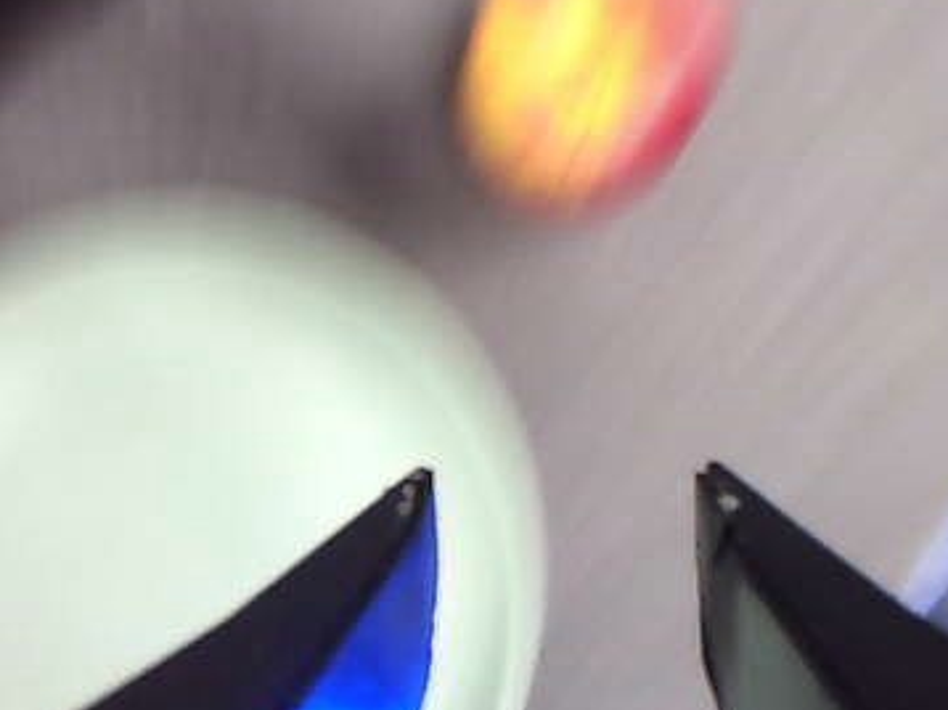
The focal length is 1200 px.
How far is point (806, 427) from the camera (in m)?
0.358
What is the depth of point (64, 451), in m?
0.340
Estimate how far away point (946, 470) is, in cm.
35.7
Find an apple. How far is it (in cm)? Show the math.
Position in the image: (589, 46)
Edges: (476, 11), (712, 90)
Size in pixels = √((712 − 476)² + (90 − 11)²) = 249 px
True size ≈ 6.7 cm
Distance = focal length × true size ÷ size in pixels = 1200 × 6.7 ÷ 249 = 32.3 cm
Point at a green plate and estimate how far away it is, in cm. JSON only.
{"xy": [125, 475], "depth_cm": 34.0}
